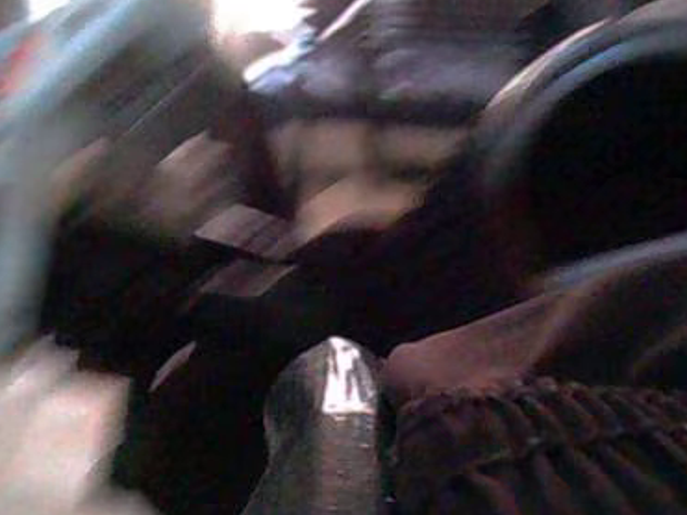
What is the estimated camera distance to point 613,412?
0.067m

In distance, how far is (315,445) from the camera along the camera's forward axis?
6.8 cm

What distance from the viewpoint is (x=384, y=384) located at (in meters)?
0.084

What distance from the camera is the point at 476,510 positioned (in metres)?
0.060

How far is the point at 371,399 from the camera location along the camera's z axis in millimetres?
77

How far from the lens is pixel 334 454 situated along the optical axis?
0.066 meters

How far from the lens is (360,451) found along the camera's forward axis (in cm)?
6.7

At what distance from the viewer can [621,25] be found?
0.387ft

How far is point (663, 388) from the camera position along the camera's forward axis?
0.080 metres

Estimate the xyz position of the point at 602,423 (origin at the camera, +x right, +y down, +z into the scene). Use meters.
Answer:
(0.023, 0.015, 0.066)
